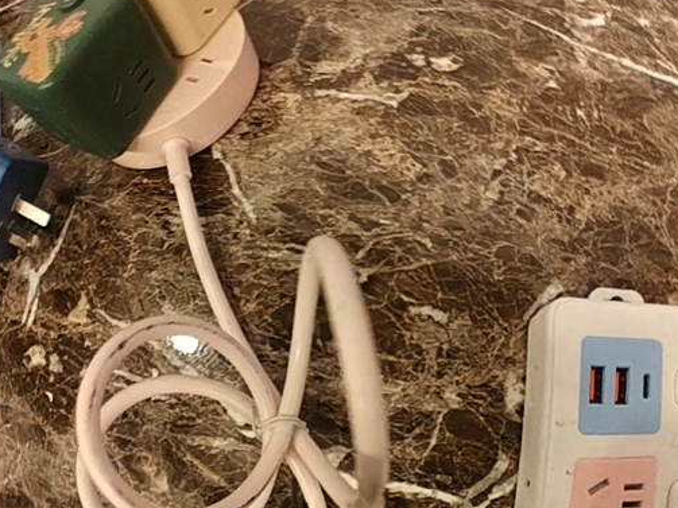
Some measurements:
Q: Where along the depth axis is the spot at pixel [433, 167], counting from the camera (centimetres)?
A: Roughly 20.2cm
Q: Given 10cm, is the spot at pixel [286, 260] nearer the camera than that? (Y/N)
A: N
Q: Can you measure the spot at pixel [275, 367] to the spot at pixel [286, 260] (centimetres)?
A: Roughly 4.5cm
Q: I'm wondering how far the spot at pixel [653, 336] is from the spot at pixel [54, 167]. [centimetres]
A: Roughly 30.5cm
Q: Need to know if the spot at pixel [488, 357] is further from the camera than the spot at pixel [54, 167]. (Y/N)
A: N
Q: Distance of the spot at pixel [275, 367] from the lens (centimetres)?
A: Roughly 18.0cm
